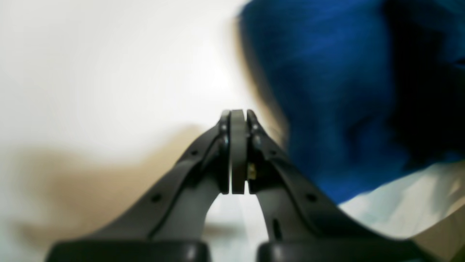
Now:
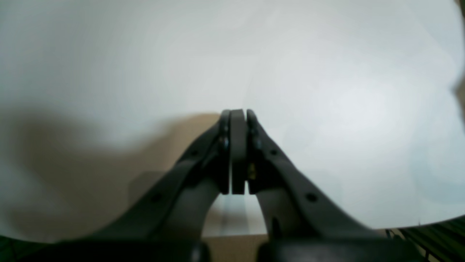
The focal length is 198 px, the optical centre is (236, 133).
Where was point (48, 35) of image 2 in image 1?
out of view
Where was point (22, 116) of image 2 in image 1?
out of view
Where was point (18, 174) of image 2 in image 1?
out of view
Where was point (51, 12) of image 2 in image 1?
out of view
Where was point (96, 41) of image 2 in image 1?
out of view
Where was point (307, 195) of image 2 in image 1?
on the gripper
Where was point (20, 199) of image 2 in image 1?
out of view
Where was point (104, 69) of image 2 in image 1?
out of view
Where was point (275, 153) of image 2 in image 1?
on the gripper
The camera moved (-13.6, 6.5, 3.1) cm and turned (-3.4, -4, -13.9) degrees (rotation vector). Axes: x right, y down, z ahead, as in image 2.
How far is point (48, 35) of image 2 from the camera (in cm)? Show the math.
In image 1: out of view, so can't triangulate
Depth by eye ~ 12.7 cm
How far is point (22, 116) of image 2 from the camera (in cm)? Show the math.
In image 1: out of view, so can't triangulate
Depth by eye ~ 13.3 cm
